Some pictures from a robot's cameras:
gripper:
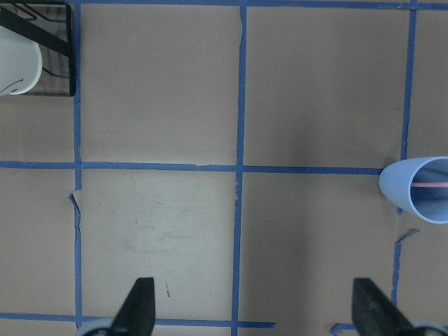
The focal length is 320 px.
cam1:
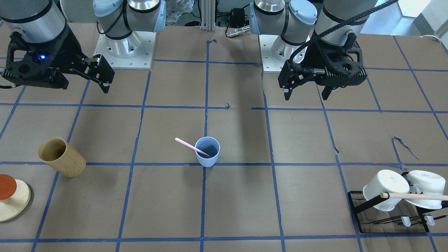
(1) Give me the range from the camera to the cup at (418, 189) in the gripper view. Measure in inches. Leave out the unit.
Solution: 18.7
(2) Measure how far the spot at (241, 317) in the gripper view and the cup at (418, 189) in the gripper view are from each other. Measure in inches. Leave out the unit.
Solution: 12.8
